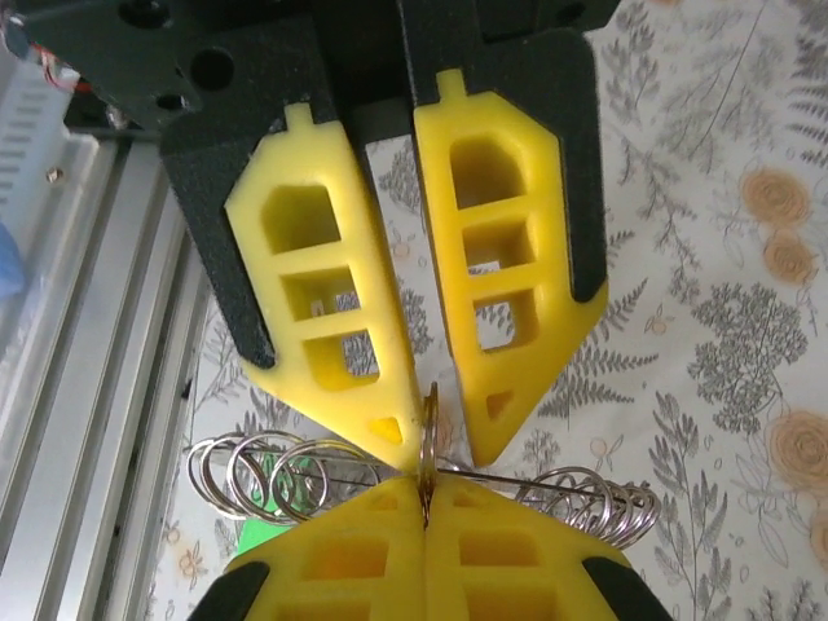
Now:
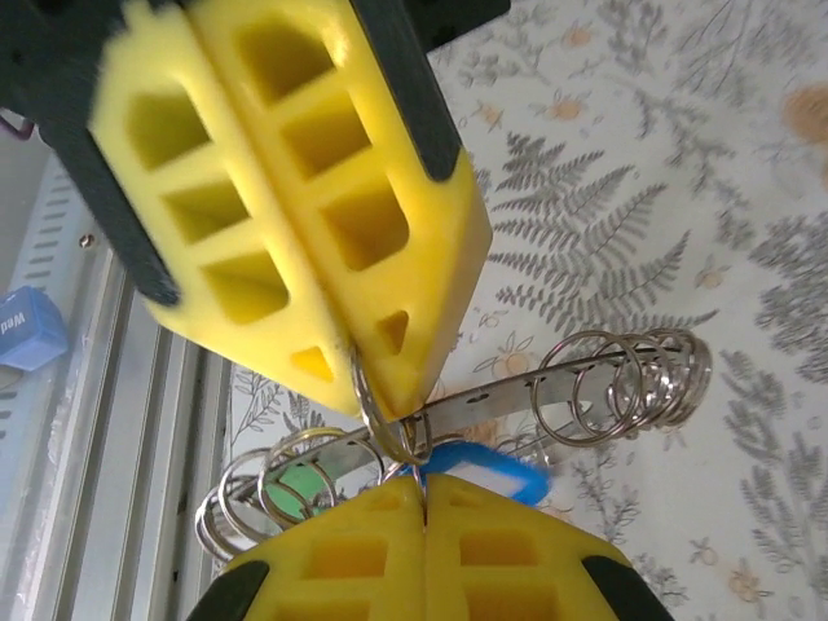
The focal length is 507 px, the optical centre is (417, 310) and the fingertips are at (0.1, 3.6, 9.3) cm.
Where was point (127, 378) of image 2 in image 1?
[87, 326]
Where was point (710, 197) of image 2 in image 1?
[669, 252]
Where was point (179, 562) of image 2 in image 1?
[122, 518]
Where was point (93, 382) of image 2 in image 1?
[49, 325]
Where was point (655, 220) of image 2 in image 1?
[620, 263]
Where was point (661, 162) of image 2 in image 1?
[634, 210]
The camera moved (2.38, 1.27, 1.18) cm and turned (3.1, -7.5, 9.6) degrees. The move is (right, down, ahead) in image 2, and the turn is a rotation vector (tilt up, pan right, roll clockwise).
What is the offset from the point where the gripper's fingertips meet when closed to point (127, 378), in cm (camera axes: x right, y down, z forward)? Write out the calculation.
Match in image 1: (87, 326)
Lens distortion: small
With the camera's turn undone = (87, 326) rotated by (-3.1, 7.5, -9.6) degrees = (182, 397)
Shift in x = 182 - 127 = 55 px
Pixels from centre = 182 - 417 = -235 px
Depth = (focal length * move right - pixels from centre * move ahead) / shift = (507 * 2.38 - (-235) * 1.18) / 55 = (1206.66 - (-277.3)) / 55 = 1483.96 / 55 = 27.0 cm
Right of the camera ~ -15.6 cm
Down from the camera ~ 3.7 cm
From the fingertips = (right, down, depth) - fingertips = (-15.6, 3.7, 27.0) - (0.1, 3.6, 9.3) = (-15.7, 0.1, 17.7) cm
Between the fingers? no
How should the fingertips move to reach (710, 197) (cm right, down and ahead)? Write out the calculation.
Match in image 1: (669, 252)
Lens distortion: small
With the camera's turn undone = (669, 252) rotated by (-3.1, 7.5, -9.6) degrees = (743, 226)
Shift in x = 743 - 710 = 33 px
Pixels from centre = 743 - 417 = 326 px
Depth = (focal length * move right - pixels from centre * move ahead) / shift = (507 * 2.38 - 326 * 1.18) / 33 = (1206.66 - 384.68) / 33 = 821.98 / 33 = 24.9 cm
Right of the camera ~ 14.5 cm
Down from the camera ~ -5.6 cm
From the fingertips = (right, down, depth) - fingertips = (14.5, -5.6, 24.9) - (0.1, 3.6, 9.3) = (14.4, -9.2, 15.6) cm
Between the fingers? no
